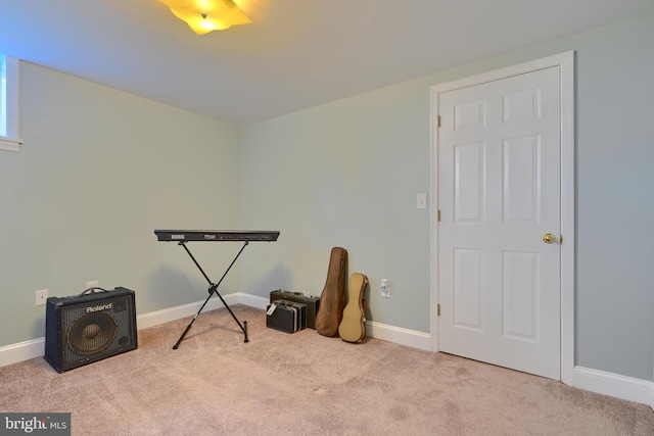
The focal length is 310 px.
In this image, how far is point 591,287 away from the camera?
195cm

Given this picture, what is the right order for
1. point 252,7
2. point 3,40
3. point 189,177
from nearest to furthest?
point 252,7 → point 3,40 → point 189,177

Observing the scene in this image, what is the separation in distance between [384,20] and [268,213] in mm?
2358

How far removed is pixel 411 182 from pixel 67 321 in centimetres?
273

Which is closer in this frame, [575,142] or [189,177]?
[575,142]

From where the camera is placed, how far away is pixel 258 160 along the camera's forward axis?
12.3 ft

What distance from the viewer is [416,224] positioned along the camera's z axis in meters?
2.60

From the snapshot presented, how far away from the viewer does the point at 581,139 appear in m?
1.97

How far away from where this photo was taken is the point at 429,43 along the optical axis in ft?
6.78

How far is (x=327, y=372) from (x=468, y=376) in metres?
0.95

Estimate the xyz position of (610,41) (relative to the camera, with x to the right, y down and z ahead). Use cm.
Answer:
(171, -106, 189)

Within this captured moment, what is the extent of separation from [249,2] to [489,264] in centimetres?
229

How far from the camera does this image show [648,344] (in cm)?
180

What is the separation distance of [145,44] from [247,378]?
7.56ft

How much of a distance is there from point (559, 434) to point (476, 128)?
1.91 meters

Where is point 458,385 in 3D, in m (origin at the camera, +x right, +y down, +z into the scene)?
(0.84, 1.07, 2.01)

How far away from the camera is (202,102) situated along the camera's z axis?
312 centimetres

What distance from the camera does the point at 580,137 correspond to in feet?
6.48

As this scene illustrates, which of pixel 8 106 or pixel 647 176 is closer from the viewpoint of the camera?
pixel 647 176

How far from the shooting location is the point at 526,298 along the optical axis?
2162 mm

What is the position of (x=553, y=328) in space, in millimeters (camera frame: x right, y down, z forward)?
(1487, 725, 2062)

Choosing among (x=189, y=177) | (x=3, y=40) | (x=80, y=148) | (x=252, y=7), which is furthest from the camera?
(x=189, y=177)

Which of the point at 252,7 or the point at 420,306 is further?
the point at 420,306
